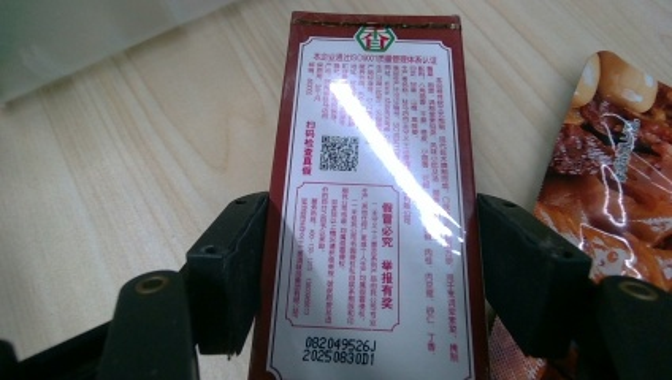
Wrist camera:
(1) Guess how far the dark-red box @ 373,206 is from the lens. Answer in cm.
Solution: Roughly 8.3 cm from the viewpoint.
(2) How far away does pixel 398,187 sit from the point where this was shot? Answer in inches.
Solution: Looks like 3.3 in.
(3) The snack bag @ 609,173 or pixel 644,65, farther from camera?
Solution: Pixel 644,65 is further away.
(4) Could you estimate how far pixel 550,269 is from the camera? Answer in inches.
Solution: About 2.5 in from the camera.
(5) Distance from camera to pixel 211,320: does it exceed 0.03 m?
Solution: Yes
